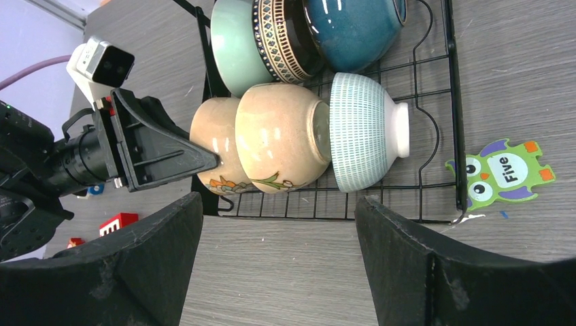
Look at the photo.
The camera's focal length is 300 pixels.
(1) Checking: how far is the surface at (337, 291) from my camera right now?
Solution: 0.315 meters.
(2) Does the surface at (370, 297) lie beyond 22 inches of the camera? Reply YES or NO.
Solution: NO.
